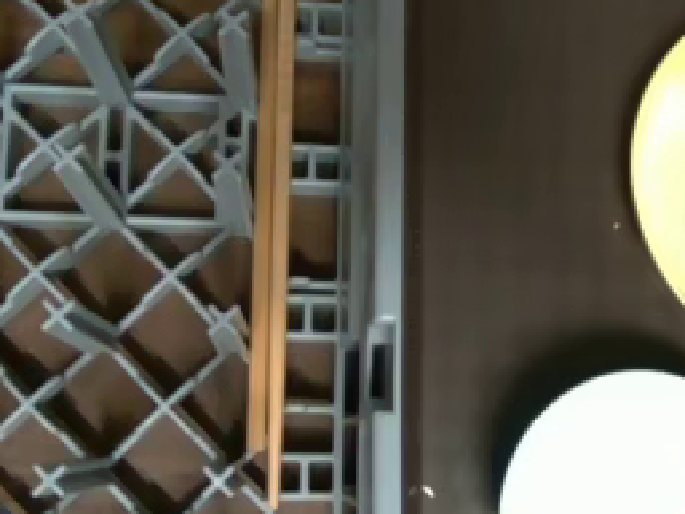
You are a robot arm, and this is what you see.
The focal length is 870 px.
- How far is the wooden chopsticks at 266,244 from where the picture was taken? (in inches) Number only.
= 14.8
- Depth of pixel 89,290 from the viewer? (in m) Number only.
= 0.381
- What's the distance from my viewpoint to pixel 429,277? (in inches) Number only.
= 15.5
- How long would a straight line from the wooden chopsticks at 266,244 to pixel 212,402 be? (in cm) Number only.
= 7.1
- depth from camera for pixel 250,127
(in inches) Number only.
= 15.4
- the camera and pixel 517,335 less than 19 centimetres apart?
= no
